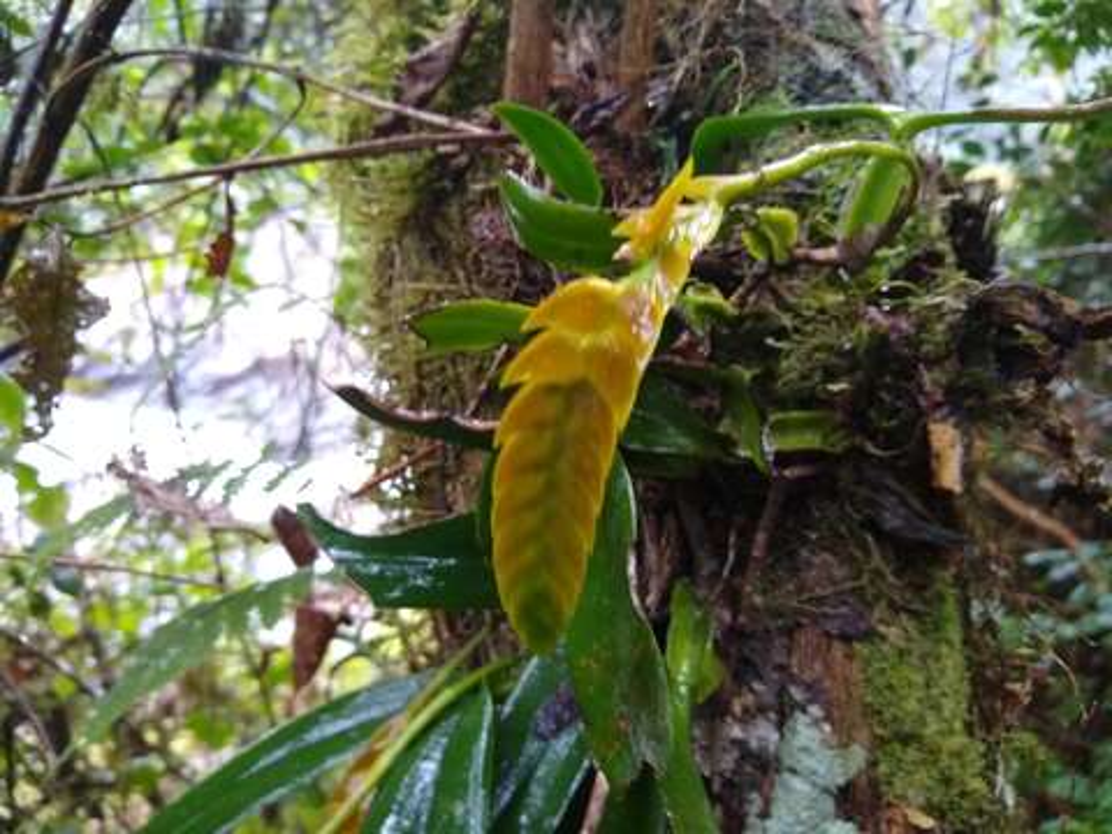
For the brown dry leaf at (946,457), the width is 16 mm.
Between the brown dry leaf at (946,457) and the green leaf at (617,652), the lens is nearest to the green leaf.
The real-world length of the green leaf at (617,652) comes to approximately 126 mm.
The longest visible dimension of the brown dry leaf at (946,457) is 36 mm.
From the image, the width of the green leaf at (617,652) is estimated at 35 mm.
